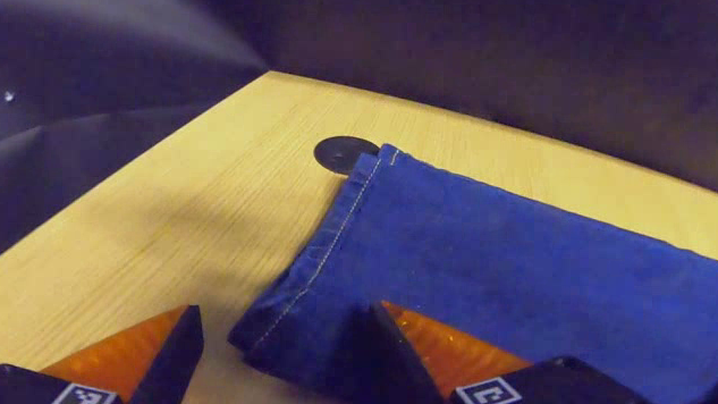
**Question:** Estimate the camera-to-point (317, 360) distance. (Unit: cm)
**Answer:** About 15.8 cm.

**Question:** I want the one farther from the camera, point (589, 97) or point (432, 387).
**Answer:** Point (589, 97).

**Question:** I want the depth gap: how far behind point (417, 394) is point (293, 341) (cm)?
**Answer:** About 7.0 cm.

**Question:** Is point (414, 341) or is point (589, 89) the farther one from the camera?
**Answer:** Point (589, 89).

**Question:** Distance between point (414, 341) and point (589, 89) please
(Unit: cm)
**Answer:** About 32.4 cm.

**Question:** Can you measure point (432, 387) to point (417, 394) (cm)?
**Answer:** About 0.7 cm.

